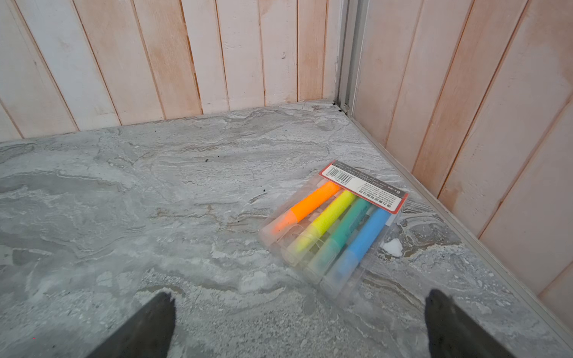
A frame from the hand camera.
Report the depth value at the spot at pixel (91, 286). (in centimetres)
about 22.0 centimeters
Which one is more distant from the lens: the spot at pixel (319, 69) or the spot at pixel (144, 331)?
the spot at pixel (319, 69)
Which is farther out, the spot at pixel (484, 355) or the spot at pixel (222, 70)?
the spot at pixel (222, 70)
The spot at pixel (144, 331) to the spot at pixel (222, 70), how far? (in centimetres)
about 43.6 centimeters
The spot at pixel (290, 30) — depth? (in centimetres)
about 43.8 centimeters
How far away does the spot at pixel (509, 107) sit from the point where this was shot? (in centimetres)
about 24.5 centimeters
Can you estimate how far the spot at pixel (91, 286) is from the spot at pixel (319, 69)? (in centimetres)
about 45.3 centimeters
